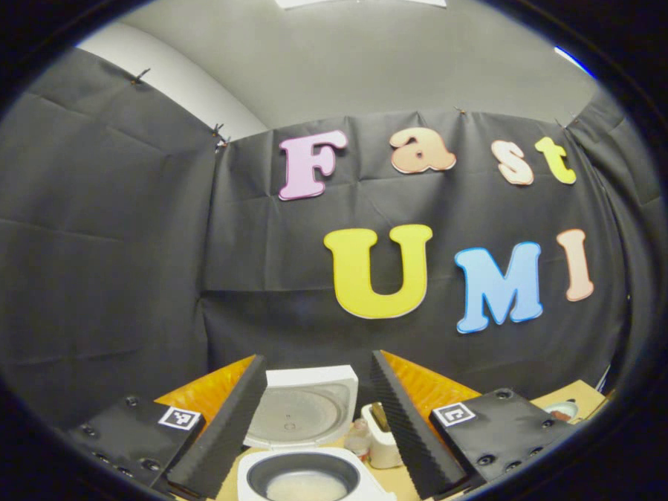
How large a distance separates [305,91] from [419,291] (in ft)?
7.74

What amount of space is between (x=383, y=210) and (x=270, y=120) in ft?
7.70

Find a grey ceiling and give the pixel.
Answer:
(374, 62)

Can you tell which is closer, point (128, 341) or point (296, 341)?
point (128, 341)

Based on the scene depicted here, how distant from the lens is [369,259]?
796mm

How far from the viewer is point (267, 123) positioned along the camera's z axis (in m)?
2.39

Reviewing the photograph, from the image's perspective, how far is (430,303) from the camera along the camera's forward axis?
730 millimetres

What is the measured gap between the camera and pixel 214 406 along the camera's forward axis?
7.4 cm

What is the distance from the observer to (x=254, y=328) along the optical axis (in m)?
0.82

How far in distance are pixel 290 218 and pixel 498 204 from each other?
813 millimetres

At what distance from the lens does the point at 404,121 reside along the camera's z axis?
2.843 feet

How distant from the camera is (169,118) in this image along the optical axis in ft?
2.25

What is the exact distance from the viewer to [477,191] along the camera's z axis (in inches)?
29.70

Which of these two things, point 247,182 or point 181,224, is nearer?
point 181,224

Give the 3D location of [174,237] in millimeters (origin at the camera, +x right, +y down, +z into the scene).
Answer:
(-596, -56, 743)

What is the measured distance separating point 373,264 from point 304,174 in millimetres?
489

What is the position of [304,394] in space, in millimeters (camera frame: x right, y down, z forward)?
(-45, 281, 336)
